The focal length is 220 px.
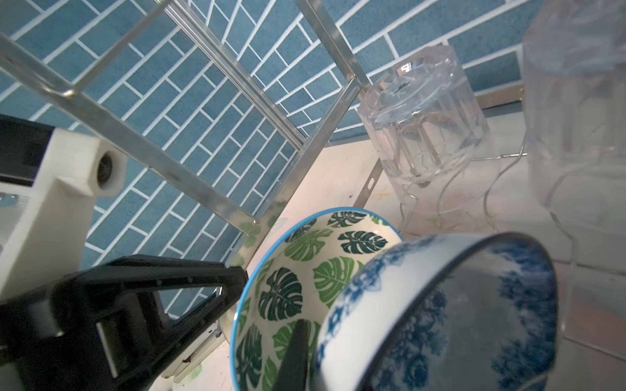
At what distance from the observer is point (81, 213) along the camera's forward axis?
5.17 inches

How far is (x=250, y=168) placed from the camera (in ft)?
1.943

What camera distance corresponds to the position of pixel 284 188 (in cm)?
15.0

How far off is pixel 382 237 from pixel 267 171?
514 millimetres

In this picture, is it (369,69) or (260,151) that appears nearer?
(369,69)

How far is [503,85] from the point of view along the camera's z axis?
269mm

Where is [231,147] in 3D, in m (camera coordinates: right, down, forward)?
(-0.220, -0.134, 0.560)

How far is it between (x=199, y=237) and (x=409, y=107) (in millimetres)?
538

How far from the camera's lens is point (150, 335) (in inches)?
4.97

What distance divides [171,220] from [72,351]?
1.519ft

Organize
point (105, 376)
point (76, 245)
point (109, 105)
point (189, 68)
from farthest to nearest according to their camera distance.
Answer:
point (189, 68) > point (109, 105) > point (76, 245) > point (105, 376)

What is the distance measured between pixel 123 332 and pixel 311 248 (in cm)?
10.9

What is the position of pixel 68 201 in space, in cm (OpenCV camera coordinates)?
(-13.5, -0.2, 11.9)

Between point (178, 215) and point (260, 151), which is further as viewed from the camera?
point (260, 151)

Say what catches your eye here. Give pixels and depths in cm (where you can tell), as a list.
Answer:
- green-leaf bowl [297,270]: 15.9 cm
- blue-patterned bowl [423,305]

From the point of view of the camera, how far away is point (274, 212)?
5.80 inches

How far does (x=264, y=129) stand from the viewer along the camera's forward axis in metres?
0.605

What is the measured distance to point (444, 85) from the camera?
0.134 m
